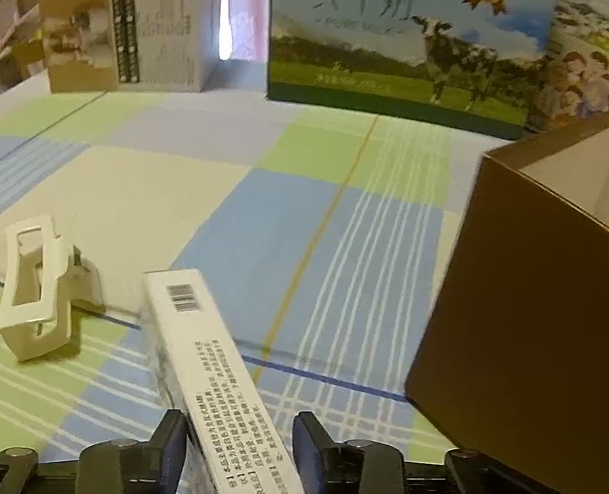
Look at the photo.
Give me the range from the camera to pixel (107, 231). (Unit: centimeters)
about 28.8 centimeters
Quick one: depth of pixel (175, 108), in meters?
about 0.452 meters
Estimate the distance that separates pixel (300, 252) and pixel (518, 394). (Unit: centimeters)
about 16.1 centimeters
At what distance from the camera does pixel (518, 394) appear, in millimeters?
about 156 millimeters
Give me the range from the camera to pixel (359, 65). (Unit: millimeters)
about 449 millimeters
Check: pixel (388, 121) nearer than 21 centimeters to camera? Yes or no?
no
